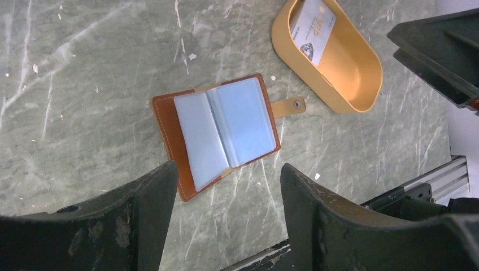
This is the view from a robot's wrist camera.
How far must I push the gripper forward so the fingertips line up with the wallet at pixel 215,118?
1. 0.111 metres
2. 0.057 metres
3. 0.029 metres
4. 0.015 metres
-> 1
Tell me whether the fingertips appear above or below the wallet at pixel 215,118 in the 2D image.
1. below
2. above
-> 1
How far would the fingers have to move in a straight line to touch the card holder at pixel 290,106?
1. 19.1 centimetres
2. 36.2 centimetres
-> 1
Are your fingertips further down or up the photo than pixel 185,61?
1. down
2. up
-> 1
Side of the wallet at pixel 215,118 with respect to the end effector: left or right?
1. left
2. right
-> 1
